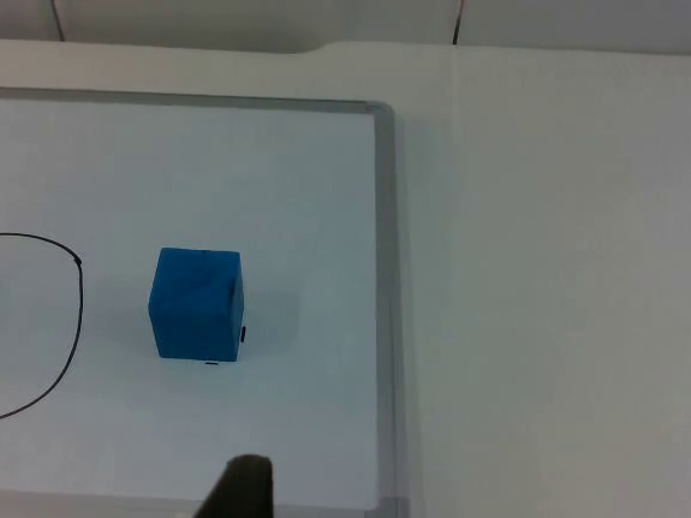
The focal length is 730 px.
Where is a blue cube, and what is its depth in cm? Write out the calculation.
Pixel: (198, 303)
Edges: (194, 360), (200, 251)
Size in the image = sqrt((200 - 194)**2 + (360 - 251)**2) = 109 px
Real size ~ 6.8 cm
Depth = focal length * real size / size in the image = 730 * 6.8 / 109 = 45.5 cm
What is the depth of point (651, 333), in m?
0.483
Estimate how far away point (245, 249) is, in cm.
52.6
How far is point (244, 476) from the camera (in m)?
0.105
